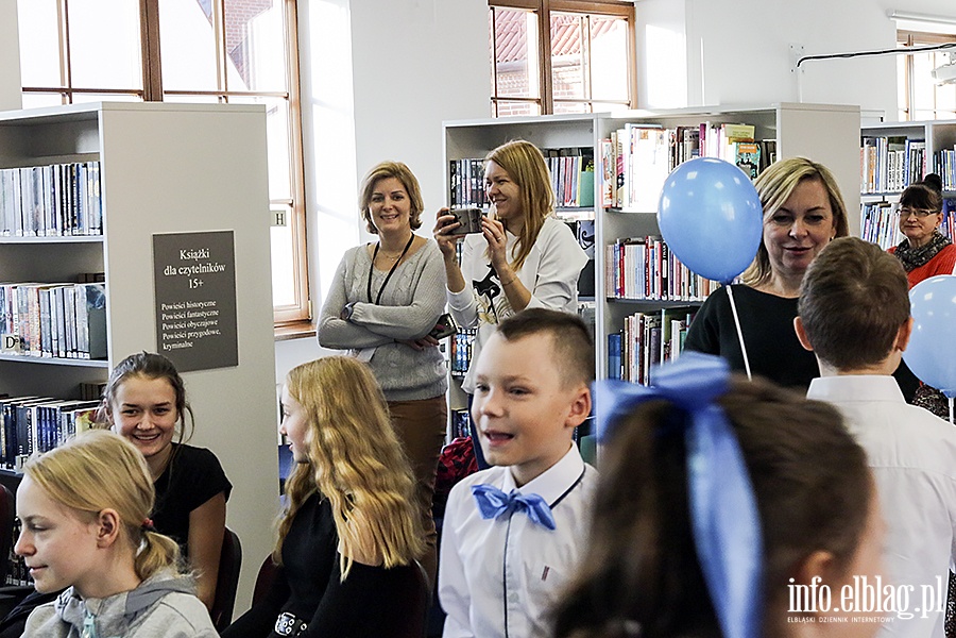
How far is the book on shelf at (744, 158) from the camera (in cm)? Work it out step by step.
Edge pixels: (752, 142), (752, 179)
True size: about 15.3 cm
Size in pixels = 179 - 142 = 37 px
Focal length: about 1180 px
Depth = focal length * true size / size in pixels = 1180 * 15.3 / 37 = 487.9 cm
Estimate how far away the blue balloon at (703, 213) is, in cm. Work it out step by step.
Edge pixels: (712, 158), (712, 281)
True size: about 28.0 cm
Size in pixels = 281 - 158 = 123 px
Depth = focal length * true size / size in pixels = 1180 * 28.0 / 123 = 268.6 cm
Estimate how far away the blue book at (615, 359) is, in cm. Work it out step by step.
Edge pixels: (615, 333), (615, 379)
True size: about 20.7 cm
Size in pixels = 379 - 333 = 46 px
Depth = focal length * true size / size in pixels = 1180 * 20.7 / 46 = 531.0 cm
